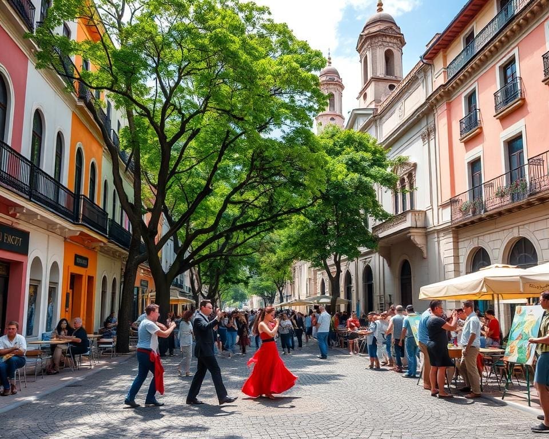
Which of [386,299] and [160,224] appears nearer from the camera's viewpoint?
[386,299]

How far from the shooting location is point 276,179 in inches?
806

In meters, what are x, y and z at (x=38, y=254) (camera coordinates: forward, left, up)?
(16.09, 7.40, -1.10)

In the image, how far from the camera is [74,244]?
776 inches

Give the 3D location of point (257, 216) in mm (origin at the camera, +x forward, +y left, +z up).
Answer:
(24359, 827, 122)

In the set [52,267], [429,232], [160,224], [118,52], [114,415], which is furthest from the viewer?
[160,224]

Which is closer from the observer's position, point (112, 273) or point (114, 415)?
point (114, 415)

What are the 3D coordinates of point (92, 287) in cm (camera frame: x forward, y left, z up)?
(2231, 791, -297)

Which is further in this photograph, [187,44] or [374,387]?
[187,44]

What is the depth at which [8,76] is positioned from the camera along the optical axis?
1413cm

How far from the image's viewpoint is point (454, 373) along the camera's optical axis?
11.3 m

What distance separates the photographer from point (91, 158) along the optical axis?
22453 millimetres

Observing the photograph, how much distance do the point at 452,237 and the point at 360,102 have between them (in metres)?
19.4

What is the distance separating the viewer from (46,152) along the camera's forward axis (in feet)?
55.5

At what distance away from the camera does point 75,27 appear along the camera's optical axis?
2012cm

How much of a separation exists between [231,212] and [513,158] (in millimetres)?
14499

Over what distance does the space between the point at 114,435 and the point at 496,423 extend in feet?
17.9

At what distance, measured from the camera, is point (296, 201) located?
2075cm

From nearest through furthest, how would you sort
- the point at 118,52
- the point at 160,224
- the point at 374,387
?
the point at 374,387 → the point at 118,52 → the point at 160,224

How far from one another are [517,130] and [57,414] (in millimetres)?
17671

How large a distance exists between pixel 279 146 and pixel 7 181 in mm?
8571

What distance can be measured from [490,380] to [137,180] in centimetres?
1299

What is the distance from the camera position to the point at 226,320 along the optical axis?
2086 centimetres
